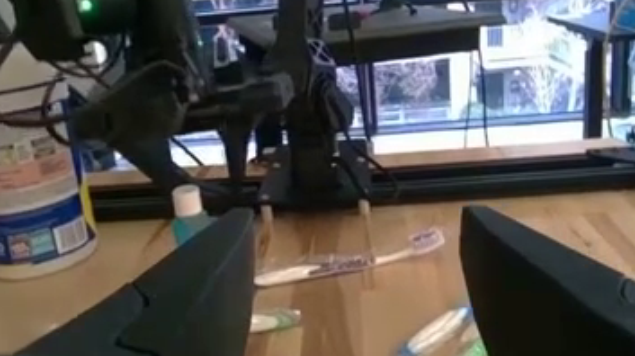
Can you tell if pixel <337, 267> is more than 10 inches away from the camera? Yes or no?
yes
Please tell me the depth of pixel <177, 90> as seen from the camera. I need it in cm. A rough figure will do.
41 centimeters
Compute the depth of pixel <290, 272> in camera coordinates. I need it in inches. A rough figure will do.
20 inches
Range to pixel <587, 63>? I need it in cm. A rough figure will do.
226 centimeters
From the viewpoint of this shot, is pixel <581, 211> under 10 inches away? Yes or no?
no
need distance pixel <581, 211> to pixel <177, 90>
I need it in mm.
413 millimeters
